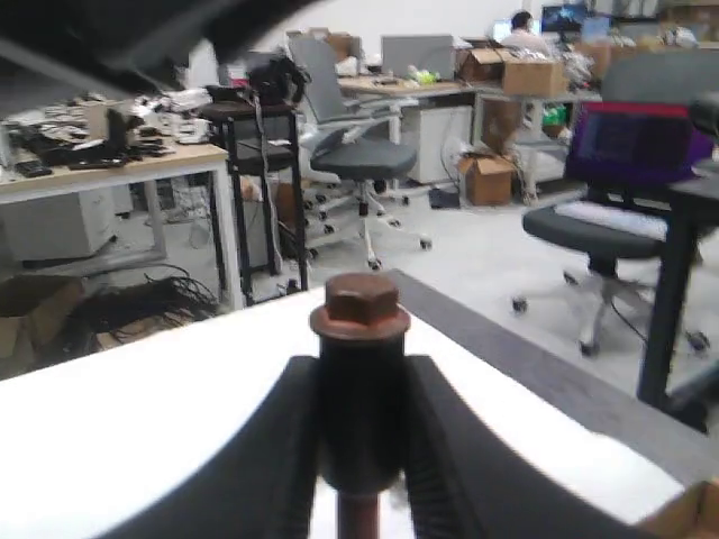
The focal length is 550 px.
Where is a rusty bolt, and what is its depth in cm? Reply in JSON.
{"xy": [361, 311], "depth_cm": 10.6}
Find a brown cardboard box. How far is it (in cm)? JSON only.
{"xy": [36, 302], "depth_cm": 196.0}
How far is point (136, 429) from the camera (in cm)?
53.7
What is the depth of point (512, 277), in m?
2.453
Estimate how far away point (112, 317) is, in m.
2.005
